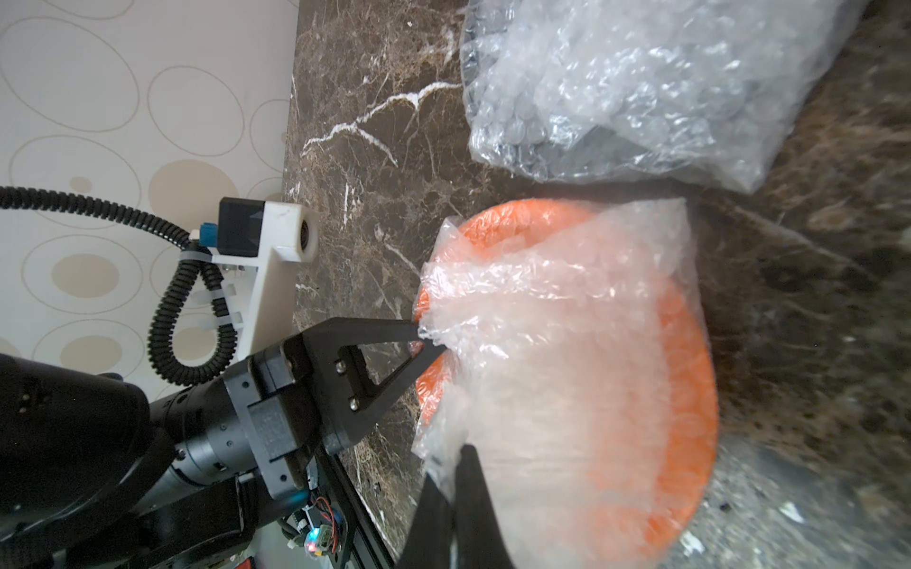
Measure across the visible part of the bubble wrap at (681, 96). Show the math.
Physical size ≈ 13.0 cm
Edges: (464, 96), (805, 96)
Size in pixels = 805 - 464 = 341 px
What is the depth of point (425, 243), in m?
0.231
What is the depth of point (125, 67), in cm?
38.4
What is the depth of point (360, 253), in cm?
30.1
